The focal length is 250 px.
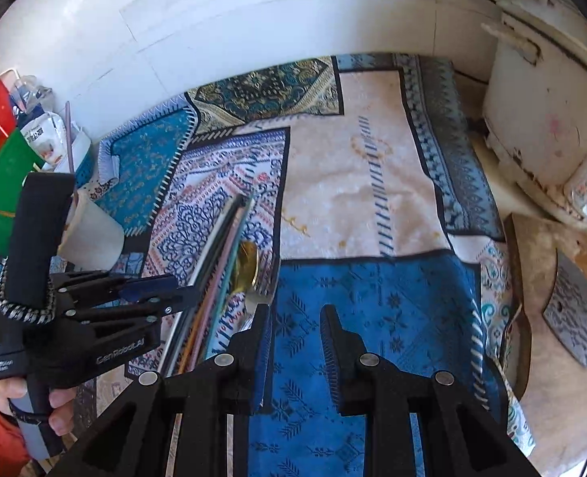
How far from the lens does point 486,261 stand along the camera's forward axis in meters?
0.19

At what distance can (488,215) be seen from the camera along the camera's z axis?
0.695 ft

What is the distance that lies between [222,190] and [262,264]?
0.388 feet

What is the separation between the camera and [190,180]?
0.32m

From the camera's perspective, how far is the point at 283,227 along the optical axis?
9.73 inches

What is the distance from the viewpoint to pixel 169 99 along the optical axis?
356 mm

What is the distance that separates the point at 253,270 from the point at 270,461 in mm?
178

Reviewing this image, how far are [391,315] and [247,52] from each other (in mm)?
392

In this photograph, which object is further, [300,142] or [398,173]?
[300,142]

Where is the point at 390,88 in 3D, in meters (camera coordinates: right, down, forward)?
(0.140, -0.220, 0.297)

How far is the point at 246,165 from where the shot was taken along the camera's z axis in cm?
30.4

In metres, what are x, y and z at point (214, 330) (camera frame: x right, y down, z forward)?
(-0.074, 0.085, 0.213)

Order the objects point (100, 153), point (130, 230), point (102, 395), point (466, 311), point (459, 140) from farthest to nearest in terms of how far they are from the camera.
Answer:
point (100, 153) → point (130, 230) → point (459, 140) → point (102, 395) → point (466, 311)

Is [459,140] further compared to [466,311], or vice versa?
[459,140]

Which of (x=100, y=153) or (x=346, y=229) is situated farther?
(x=100, y=153)

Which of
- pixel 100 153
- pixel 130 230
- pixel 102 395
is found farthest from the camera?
pixel 100 153

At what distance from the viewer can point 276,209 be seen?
0.26 metres

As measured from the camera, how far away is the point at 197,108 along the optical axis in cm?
37.3

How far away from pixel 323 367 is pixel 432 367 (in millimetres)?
94

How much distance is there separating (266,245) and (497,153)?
31.0 cm

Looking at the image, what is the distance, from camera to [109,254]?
0.881ft

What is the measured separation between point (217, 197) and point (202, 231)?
0.05 meters

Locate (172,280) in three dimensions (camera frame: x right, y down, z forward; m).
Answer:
(-0.103, 0.035, 0.193)
